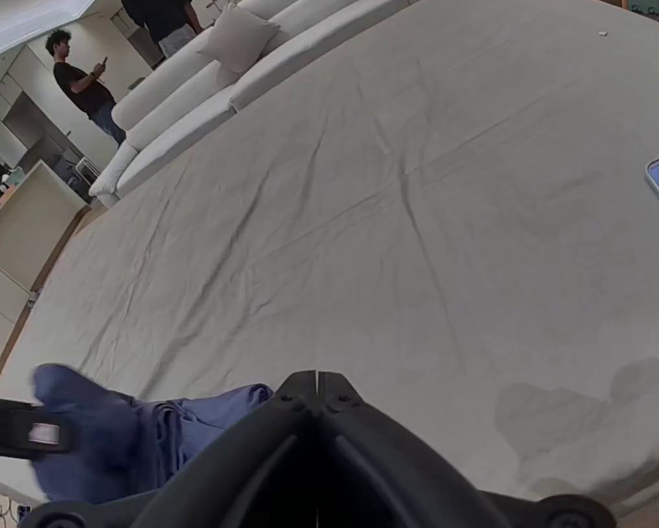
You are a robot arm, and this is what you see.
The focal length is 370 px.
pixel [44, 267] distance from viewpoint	354 centimetres.
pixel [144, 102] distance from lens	248 centimetres.
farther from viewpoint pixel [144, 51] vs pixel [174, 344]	Pixel [144, 51].
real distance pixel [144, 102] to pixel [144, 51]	525 centimetres.
